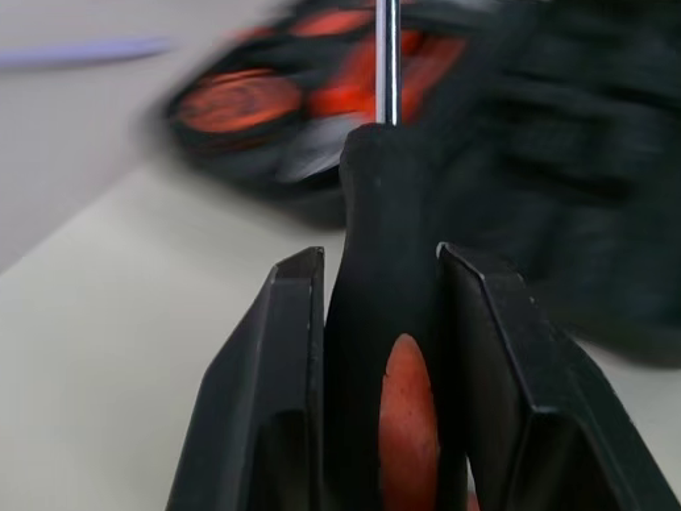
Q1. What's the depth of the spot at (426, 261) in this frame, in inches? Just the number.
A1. 3

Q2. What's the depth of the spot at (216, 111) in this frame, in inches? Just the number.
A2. 11

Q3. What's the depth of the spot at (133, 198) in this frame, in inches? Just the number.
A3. 10

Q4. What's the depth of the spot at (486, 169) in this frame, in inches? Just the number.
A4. 9

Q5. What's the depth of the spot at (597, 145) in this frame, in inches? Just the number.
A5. 10

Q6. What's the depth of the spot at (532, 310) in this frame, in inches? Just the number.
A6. 3

